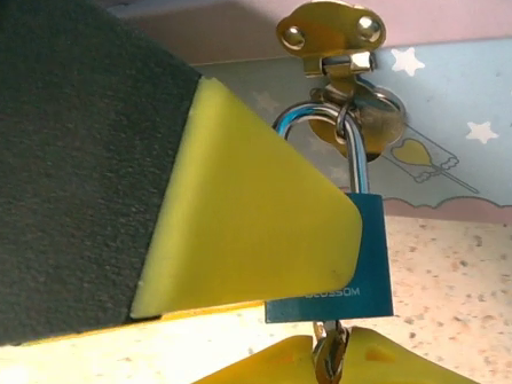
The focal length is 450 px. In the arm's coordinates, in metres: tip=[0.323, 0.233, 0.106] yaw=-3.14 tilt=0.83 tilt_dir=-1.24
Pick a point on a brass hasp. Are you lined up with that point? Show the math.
Brass hasp: pixel (331, 32)
Where the gripper would land if it went straight down: (409, 346)
Error right in the picture ≈ 0.009 m (measured in the arm's xy plane; from this camera angle, the point appears left of the landing spot)
Error up in the picture ≈ 0.062 m
Picture right, in the arm's axes = (cos(yaw), sin(yaw)) = (cos(-3.14), sin(-3.14)) = (-1.000, -0.002)
Picture up, in the arm's axes = (-sin(yaw), cos(yaw)) = (0.002, -1.000)
Move = error right * picture right + error up * picture up = 0.009 * (-1.000, -0.002) + 0.062 * (0.002, -1.000) = (-0.009, -0.062) m
New position = tip + move = (0.323, 0.233) + (-0.009, -0.062) = (0.314, 0.171) m
Length of the move = sqrt((-0.009)^2 + (-0.062)^2) = 0.063 m
Lined up (within 0.02 m)? 0.063 >= 0.02, so no
